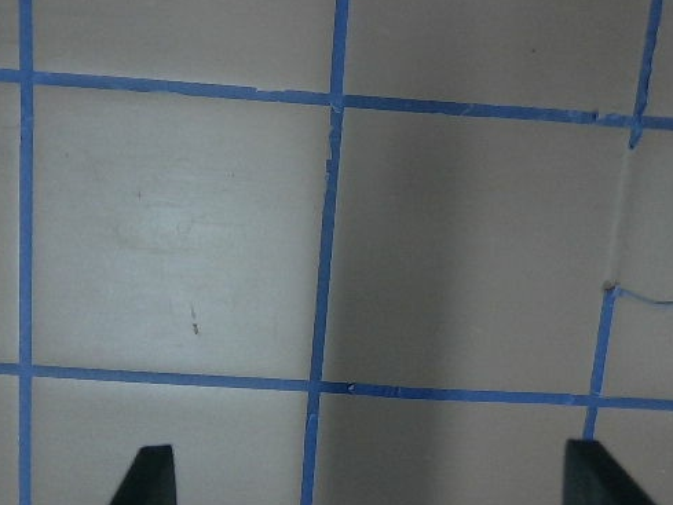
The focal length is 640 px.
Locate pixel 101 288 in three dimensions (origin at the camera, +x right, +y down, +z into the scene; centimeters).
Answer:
(-19.3, 2.9, 51.8)

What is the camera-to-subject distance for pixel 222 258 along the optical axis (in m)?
0.518

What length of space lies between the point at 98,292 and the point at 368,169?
24.2 centimetres

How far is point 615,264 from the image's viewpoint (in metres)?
0.540

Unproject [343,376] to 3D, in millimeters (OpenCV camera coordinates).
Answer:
(6, 105, 546)

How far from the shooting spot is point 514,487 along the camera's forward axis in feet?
1.900

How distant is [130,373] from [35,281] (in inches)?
4.27

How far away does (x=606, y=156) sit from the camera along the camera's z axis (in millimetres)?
519

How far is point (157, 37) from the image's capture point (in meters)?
0.477

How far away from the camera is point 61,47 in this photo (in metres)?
0.475

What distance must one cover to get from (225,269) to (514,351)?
25.4 centimetres

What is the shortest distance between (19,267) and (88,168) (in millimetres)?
100

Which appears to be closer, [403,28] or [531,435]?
[403,28]

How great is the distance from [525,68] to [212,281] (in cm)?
30.3

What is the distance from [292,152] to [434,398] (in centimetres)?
24.3

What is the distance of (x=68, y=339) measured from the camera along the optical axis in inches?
20.67

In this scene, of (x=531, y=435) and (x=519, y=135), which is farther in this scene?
(x=531, y=435)

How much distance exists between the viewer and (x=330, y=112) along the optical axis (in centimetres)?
49.8

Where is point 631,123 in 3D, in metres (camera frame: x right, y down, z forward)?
(0.237, -0.104, 0.514)

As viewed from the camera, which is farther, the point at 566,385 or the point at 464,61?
the point at 566,385

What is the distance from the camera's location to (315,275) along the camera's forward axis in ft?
1.726
